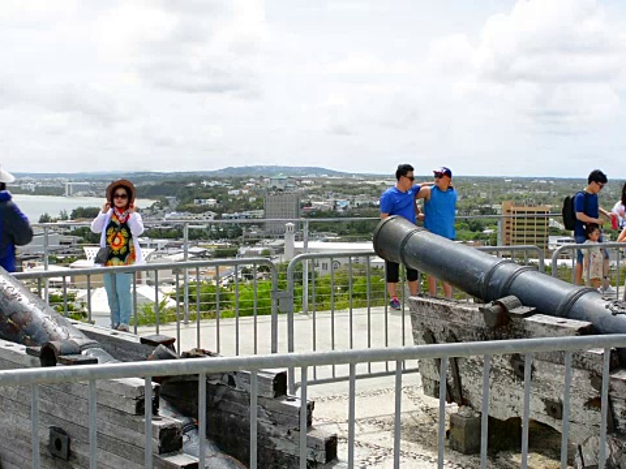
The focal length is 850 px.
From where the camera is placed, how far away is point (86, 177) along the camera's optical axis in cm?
3465

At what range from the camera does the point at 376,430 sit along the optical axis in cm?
617

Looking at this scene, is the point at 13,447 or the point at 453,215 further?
the point at 453,215

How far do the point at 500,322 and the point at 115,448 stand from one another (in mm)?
2800

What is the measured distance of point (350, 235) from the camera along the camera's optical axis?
1192 centimetres

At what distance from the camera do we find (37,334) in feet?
14.5

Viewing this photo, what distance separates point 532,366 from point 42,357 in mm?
2975

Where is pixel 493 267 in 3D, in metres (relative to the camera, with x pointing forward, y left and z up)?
(5.97, -1.27, -0.23)

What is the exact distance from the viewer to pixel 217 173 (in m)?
37.2

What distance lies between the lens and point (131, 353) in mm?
4656

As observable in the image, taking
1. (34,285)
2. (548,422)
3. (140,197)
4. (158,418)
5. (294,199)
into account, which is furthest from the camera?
(294,199)

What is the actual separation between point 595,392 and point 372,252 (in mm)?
2930

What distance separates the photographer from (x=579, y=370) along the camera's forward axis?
499 centimetres

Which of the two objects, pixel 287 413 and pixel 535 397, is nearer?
pixel 287 413

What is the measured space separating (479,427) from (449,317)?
798mm

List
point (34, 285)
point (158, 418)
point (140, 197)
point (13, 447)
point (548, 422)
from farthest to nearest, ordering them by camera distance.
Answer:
point (140, 197) → point (34, 285) → point (548, 422) → point (13, 447) → point (158, 418)

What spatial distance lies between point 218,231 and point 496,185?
74.4 feet

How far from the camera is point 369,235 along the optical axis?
40.2 ft

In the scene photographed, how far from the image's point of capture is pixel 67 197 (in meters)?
22.2

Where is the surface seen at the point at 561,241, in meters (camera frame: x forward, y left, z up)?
(12.04, -3.53, -0.10)

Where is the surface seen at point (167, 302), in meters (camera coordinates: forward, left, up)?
(11.34, 1.95, -0.92)

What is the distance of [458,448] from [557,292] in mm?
1316

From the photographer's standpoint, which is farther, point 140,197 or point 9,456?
point 140,197
